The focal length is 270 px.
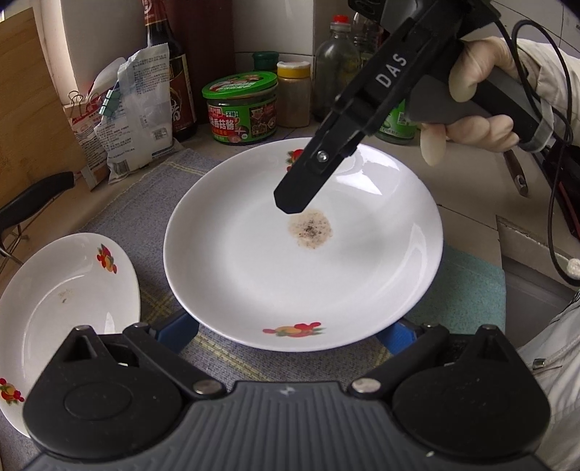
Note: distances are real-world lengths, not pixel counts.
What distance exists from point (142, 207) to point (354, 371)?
0.848 feet

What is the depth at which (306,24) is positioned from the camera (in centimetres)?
30.5

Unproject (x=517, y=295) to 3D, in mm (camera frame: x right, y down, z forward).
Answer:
(358, 82, 304)

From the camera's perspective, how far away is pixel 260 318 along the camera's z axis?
0.143m

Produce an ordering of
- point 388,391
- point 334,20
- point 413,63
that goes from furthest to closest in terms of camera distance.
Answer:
point 334,20
point 413,63
point 388,391

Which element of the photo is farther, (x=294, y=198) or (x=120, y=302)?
(x=120, y=302)

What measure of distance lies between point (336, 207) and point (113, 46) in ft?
1.345

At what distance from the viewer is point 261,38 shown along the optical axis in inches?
13.87

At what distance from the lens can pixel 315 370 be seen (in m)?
0.159

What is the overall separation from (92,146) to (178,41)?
7.37 inches

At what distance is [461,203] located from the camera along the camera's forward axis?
27.3cm

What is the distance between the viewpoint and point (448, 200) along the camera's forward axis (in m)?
0.275

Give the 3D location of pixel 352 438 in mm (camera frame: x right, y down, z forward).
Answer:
(13, 39, 43)

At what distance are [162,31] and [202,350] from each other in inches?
14.81

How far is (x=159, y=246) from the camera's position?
8.95 inches

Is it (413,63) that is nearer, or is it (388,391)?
(388,391)

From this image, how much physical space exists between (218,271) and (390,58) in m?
0.151

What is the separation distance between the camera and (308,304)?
0.506 ft

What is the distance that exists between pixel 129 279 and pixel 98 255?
0.188ft

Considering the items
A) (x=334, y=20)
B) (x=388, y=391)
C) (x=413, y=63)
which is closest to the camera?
(x=388, y=391)

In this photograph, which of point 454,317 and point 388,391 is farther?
point 454,317

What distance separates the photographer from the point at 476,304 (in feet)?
0.598

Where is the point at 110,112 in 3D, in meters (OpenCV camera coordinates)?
(-0.215, -0.158, 0.250)
